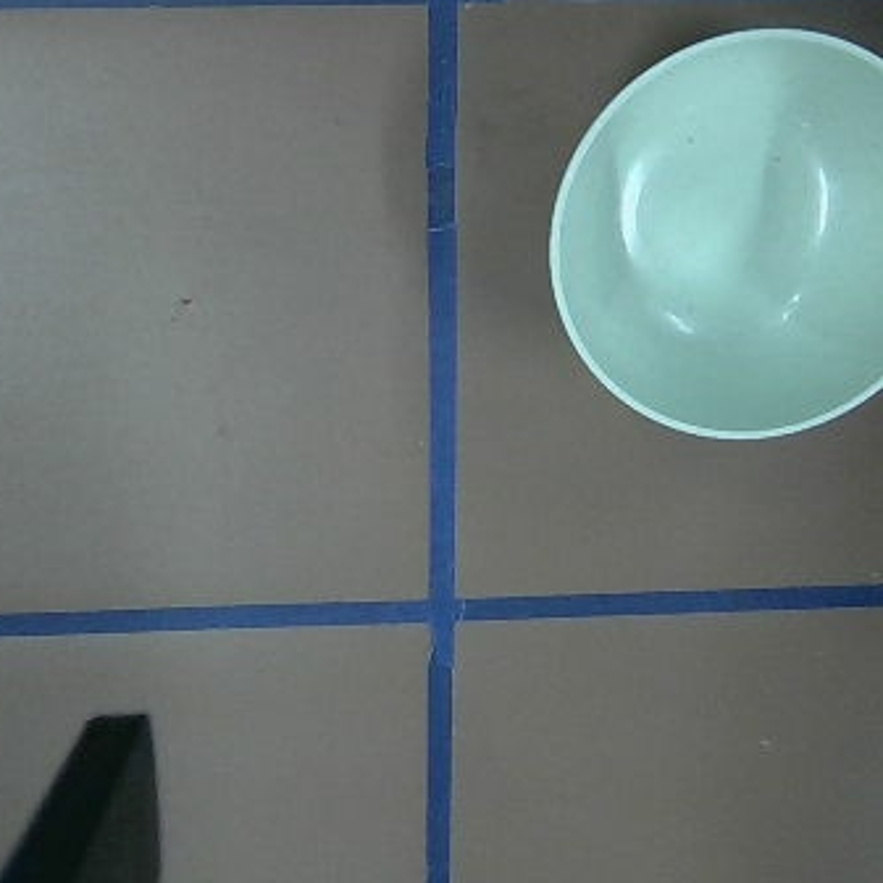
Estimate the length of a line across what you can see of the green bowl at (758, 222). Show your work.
Actual size ≈ 13.4 cm
Opposite edges: (756, 32), (756, 437)
Size in the image = 437 - 32 = 405 px
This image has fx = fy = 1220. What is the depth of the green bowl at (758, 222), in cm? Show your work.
Depth = focal length × actual size / size in the image = 1220 × 13.4 / 405 = 40.4 cm
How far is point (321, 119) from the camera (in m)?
0.43
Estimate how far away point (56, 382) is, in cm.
45.1
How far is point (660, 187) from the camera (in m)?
0.44
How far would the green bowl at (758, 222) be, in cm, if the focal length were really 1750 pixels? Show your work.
Depth = focal length × actual size / size in the image = 1750 × 13.4 / 405 = 57.9 cm
